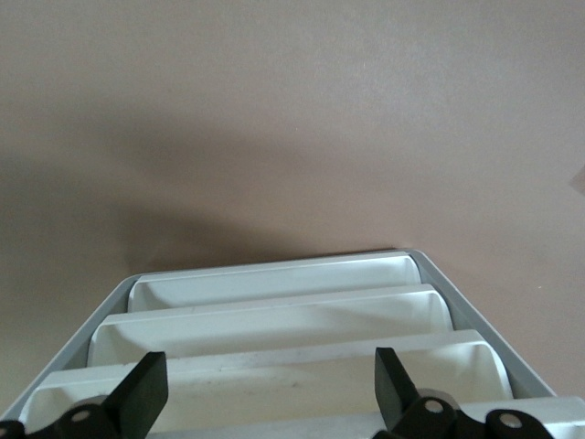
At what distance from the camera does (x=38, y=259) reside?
331 mm

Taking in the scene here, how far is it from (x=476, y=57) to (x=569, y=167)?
0.140 metres

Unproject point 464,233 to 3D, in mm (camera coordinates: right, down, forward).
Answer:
(164, 10, 342)

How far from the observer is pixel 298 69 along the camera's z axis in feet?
0.932

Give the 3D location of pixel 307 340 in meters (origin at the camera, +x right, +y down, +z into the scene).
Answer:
(0.009, 0.089, 0.269)

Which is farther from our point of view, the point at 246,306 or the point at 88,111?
the point at 88,111

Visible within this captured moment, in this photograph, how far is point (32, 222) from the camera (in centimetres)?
31.8

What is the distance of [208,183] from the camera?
0.313 meters

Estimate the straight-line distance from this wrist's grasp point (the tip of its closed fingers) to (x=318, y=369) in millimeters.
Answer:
41

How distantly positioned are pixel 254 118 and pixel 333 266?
0.147 meters

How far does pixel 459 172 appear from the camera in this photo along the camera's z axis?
320 millimetres

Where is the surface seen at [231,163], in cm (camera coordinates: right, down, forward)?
(-5.5, -5.2, 30.8)

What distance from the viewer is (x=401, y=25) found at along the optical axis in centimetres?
27.6

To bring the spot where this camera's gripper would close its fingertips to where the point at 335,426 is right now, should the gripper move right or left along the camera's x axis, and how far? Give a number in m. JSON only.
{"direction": "right", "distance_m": 0.027}

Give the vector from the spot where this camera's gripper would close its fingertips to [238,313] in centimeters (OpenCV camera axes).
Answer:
(-3.2, 0.4, 9.9)

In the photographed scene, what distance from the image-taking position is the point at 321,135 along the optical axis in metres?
0.303

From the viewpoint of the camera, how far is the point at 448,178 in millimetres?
322

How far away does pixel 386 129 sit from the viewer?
30.4cm

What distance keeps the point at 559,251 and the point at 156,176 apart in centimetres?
39.7

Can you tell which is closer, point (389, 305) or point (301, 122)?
point (389, 305)

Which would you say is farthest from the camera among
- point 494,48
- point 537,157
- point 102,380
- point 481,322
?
point 537,157

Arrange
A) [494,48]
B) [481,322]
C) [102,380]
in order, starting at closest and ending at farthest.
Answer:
[102,380]
[481,322]
[494,48]

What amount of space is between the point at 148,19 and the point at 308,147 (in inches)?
6.18

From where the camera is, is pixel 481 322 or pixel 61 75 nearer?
pixel 481 322

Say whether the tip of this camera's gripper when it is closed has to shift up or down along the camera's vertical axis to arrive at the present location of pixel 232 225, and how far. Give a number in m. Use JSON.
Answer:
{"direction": "up", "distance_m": 0.060}

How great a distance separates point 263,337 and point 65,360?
13.1cm

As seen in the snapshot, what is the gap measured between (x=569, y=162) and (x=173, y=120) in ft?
1.163
